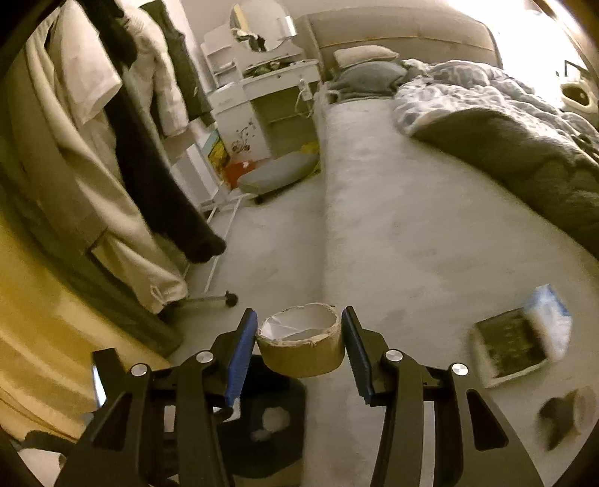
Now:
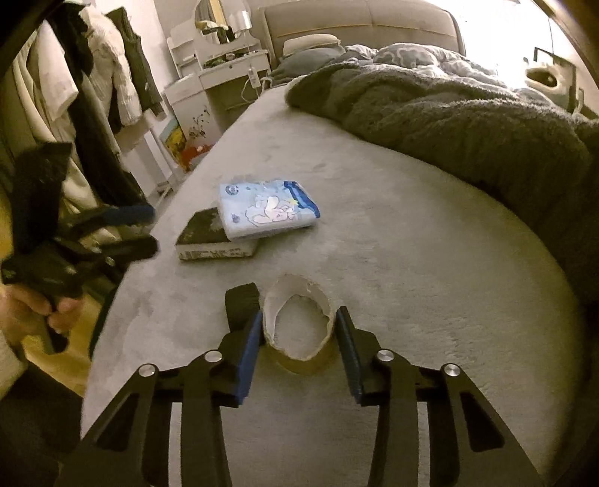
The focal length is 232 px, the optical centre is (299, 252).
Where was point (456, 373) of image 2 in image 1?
on the gripper
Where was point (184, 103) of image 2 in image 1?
[227, 114]
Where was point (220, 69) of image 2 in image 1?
[266, 79]
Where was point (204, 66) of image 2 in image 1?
[244, 75]
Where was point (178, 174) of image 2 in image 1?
[225, 193]
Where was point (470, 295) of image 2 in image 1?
out of view
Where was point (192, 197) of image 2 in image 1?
[411, 279]
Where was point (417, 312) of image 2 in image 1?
out of view
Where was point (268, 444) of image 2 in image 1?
out of view
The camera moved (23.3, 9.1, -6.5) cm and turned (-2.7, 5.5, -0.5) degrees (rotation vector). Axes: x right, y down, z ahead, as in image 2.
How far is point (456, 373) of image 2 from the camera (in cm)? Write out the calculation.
Same point in image 1: it moves with the camera, so can't triangulate
Depth ≈ 5.8 cm
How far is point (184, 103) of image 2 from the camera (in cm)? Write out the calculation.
Same point in image 1: (227, 114)
Lens distortion: too large to triangulate
Depth ≈ 125.7 cm
